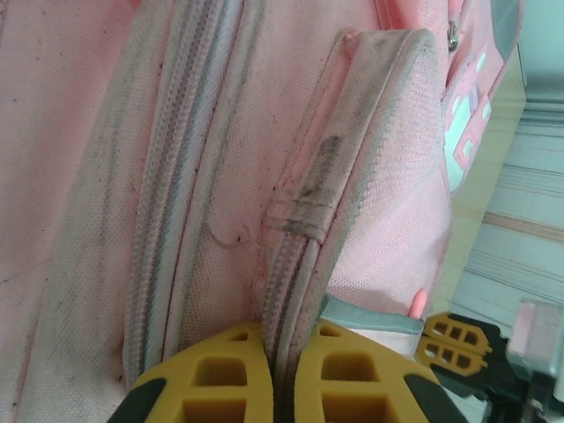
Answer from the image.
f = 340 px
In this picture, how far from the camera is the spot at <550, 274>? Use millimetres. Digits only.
626
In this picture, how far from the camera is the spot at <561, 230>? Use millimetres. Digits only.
633
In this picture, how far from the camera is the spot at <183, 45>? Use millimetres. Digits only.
80
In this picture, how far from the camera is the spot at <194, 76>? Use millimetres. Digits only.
81
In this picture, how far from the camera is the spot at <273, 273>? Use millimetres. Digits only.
77
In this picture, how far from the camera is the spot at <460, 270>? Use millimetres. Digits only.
640
